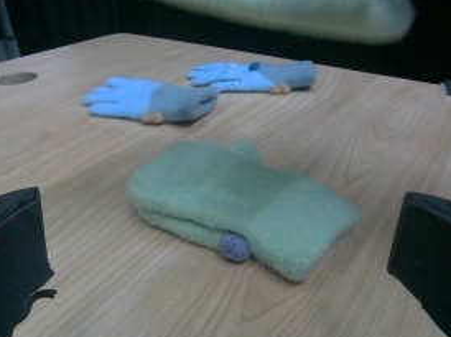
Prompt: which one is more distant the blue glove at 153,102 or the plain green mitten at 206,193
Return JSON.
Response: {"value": "blue glove"}

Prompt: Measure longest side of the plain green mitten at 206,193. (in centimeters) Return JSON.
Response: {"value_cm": 10.6}

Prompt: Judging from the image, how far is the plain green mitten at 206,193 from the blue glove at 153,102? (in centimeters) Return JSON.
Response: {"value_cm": 15.9}

